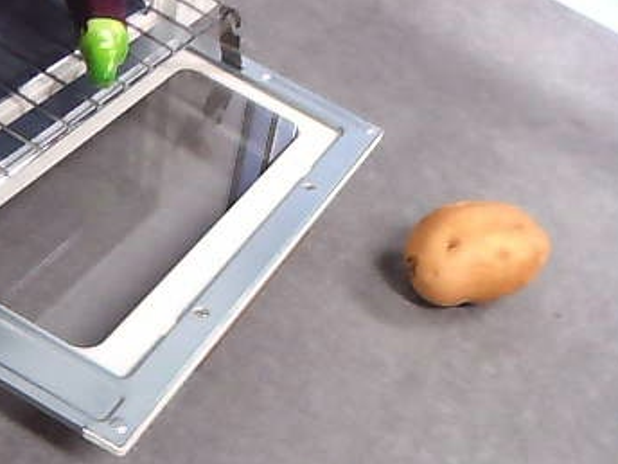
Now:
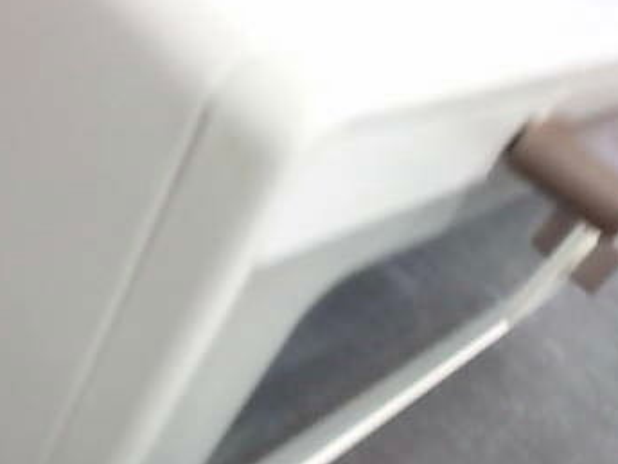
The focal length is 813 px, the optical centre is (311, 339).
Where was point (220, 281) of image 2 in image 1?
out of view
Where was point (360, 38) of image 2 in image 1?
out of view
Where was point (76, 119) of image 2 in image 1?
out of view
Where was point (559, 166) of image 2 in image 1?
out of view
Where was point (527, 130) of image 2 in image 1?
out of view
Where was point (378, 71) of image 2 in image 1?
out of view
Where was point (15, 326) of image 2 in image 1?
out of view
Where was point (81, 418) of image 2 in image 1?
out of view
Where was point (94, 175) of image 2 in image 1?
out of view
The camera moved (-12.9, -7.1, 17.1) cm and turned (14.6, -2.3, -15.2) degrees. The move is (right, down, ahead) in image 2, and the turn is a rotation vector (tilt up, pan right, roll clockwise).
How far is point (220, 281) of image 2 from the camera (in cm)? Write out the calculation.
Same point in image 1: out of view, so can't triangulate
Estimated depth ≈ 11.3 cm
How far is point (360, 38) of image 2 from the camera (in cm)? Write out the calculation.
Same point in image 1: out of view, so can't triangulate
Estimated depth ≈ 11.7 cm
